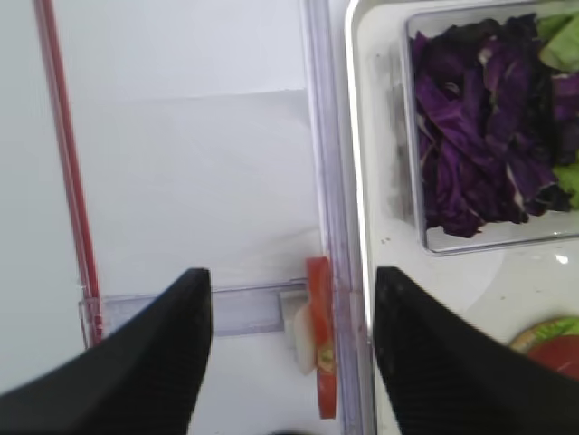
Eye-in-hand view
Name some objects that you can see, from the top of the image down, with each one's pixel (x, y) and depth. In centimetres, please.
- purple cabbage: [487, 129]; 26.5 cm
- clear plastic container: [207, 132]; 28.9 cm
- clear plastic container: [552, 227]; 30.4 cm
- red tomato: [318, 269]; 25.2 cm
- white tray: [501, 293]; 31.1 cm
- green lettuce: [563, 326]; 30.0 cm

